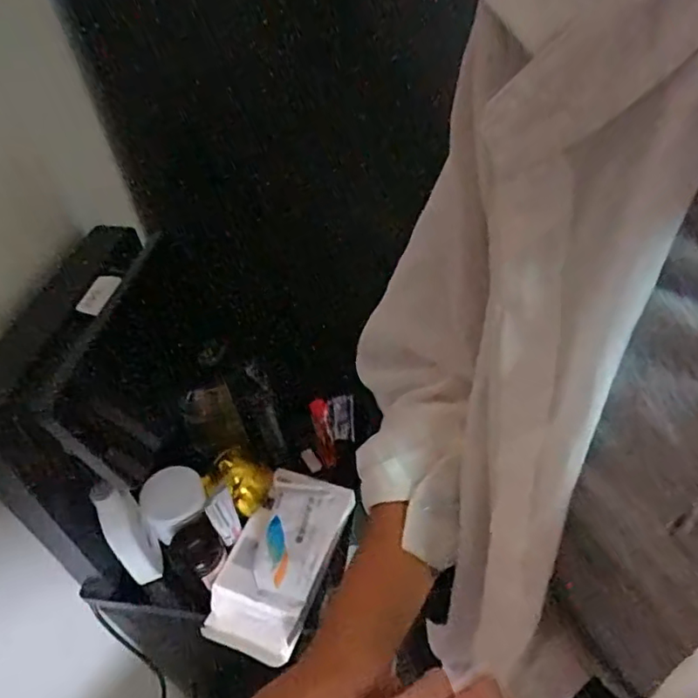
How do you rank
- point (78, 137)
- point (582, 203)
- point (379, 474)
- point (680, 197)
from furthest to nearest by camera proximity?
1. point (78, 137)
2. point (379, 474)
3. point (582, 203)
4. point (680, 197)

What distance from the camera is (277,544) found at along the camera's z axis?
2.230 feet

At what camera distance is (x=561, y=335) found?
0.751ft

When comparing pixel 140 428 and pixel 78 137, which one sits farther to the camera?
pixel 140 428

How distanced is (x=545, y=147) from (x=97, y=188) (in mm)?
577

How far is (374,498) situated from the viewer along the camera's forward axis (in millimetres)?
353

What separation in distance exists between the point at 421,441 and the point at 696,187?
0.208 m

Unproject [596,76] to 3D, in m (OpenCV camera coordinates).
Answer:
(0.082, -0.090, 0.188)

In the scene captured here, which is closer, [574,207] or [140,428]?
[574,207]

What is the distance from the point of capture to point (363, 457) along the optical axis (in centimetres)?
36.8

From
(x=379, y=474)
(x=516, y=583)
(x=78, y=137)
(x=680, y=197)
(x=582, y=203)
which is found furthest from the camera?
(x=78, y=137)

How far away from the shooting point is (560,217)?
0.213 m

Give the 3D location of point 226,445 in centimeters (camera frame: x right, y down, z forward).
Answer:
(-16.4, 12.9, 77.3)

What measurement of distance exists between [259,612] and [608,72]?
65.7 centimetres

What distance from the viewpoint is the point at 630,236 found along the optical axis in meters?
0.196

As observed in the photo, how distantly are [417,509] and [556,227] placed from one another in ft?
0.604

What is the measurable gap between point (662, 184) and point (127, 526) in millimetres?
638

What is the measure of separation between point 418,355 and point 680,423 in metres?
0.205

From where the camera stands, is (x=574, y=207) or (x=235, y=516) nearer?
(x=574, y=207)

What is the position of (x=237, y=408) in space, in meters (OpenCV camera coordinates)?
(-0.147, 0.079, 0.762)

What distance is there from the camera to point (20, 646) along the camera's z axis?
67.8 centimetres

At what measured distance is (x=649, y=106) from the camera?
181 mm

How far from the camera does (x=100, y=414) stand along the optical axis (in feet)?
2.204
